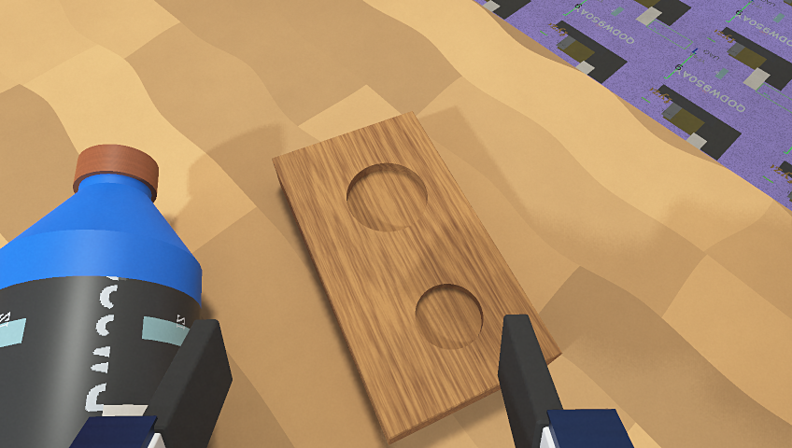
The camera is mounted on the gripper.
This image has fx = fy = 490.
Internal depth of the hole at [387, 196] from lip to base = 6 mm
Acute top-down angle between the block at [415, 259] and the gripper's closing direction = 66 degrees
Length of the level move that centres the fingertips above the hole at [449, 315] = 41 mm
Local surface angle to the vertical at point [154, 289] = 38 degrees
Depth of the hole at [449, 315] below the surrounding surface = 4 mm
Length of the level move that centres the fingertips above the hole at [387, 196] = 82 mm
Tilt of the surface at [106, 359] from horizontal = 32 degrees
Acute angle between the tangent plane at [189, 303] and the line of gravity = 10 degrees
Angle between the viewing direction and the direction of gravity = 29 degrees
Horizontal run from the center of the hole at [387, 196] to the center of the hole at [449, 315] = 60 mm
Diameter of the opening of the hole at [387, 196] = 36 mm
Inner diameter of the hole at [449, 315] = 27 mm
